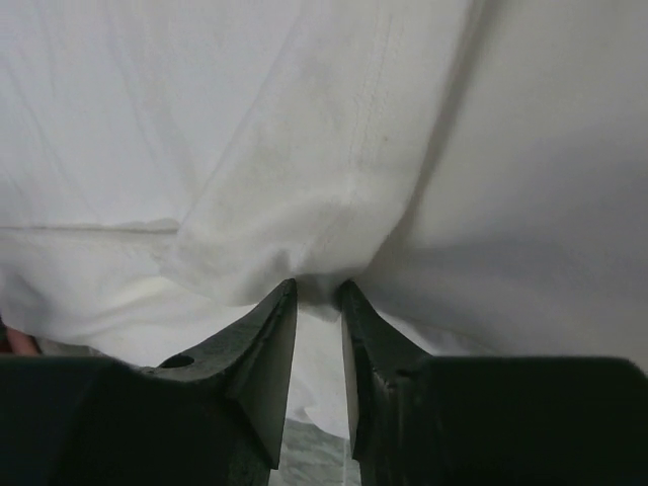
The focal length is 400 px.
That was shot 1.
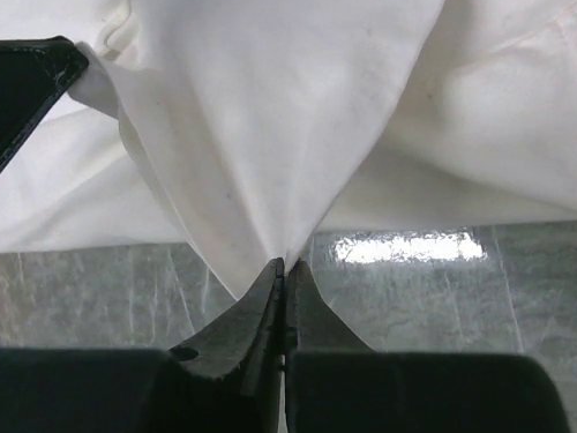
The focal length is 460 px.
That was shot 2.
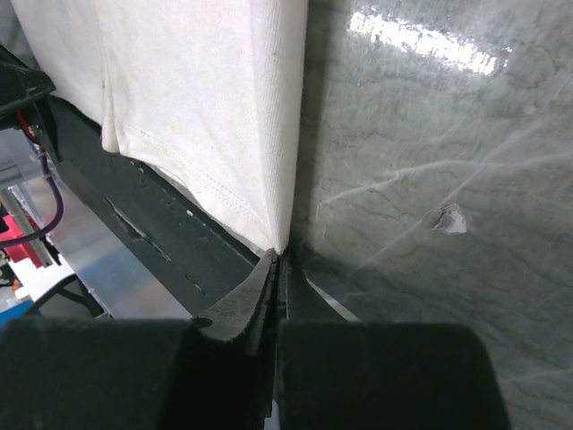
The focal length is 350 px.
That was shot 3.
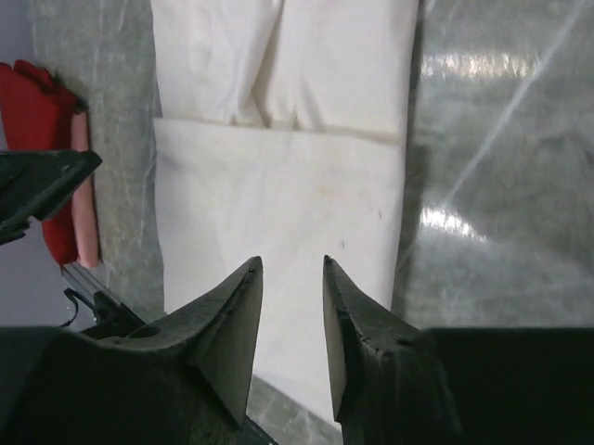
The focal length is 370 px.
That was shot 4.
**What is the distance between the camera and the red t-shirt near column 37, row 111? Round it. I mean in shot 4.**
18 inches

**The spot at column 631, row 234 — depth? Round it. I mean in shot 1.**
4 inches

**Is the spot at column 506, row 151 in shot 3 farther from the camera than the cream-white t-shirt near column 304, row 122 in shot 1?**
No

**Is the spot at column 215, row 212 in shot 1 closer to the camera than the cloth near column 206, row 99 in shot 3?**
No

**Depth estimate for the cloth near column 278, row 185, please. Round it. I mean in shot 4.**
9 inches

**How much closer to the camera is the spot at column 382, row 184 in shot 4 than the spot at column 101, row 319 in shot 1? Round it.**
5 inches

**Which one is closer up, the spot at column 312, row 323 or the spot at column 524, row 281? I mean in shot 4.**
The spot at column 524, row 281

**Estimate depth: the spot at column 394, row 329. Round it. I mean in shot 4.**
3 inches

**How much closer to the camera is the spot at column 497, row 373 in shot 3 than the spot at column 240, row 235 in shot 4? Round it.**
7 inches

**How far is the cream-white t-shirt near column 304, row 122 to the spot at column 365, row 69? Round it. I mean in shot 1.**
1 inch

